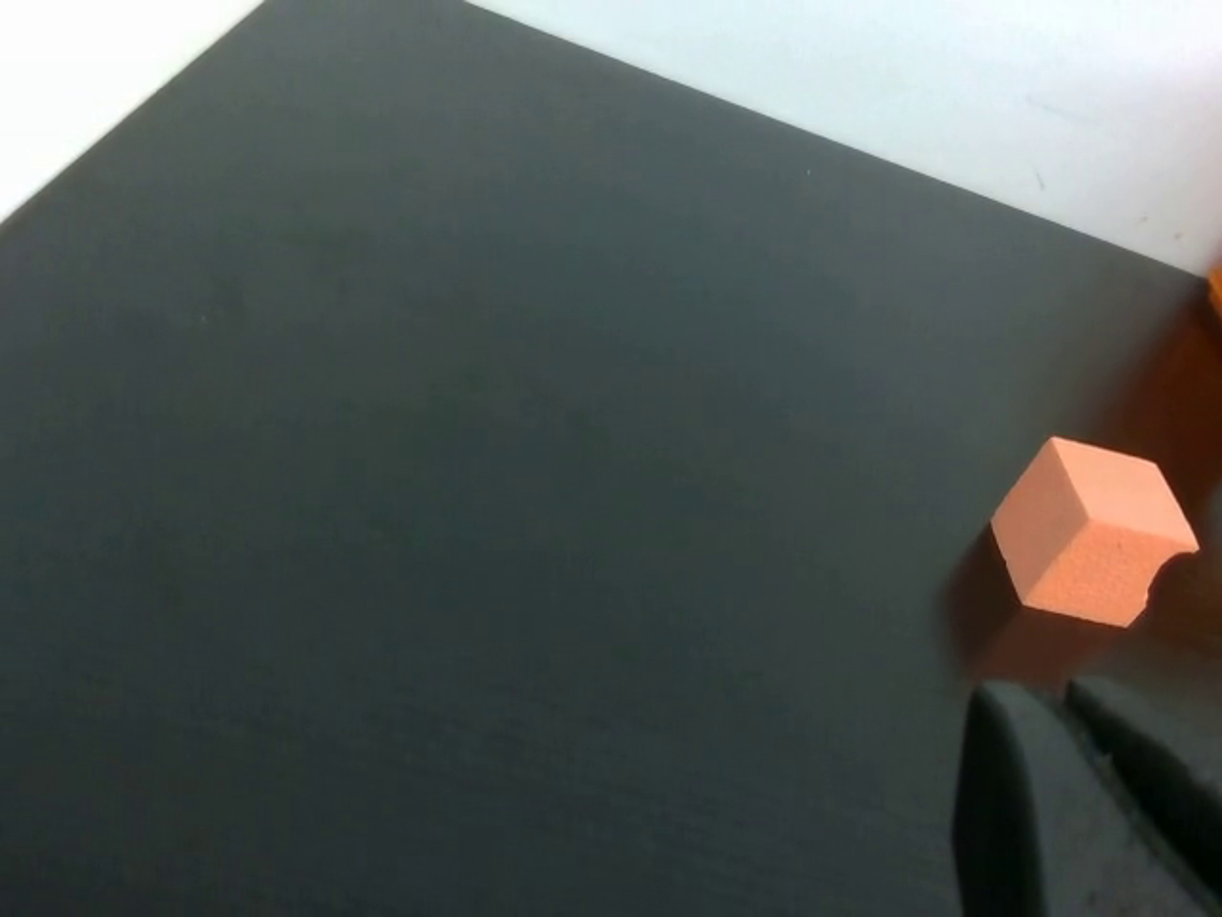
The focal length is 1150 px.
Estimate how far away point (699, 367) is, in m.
0.381
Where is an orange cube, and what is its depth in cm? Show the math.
Pixel: (1089, 533)
Endpoints: (1023, 606), (1150, 463)
Size in pixels = sqrt((1150 - 1023)^2 + (606 - 463)^2) = 191 px
True size: about 5.8 cm
Depth = focal length * true size / size in pixels = 1150 * 5.8 / 191 = 34.9 cm
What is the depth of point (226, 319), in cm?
32.3
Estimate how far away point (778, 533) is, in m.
0.330
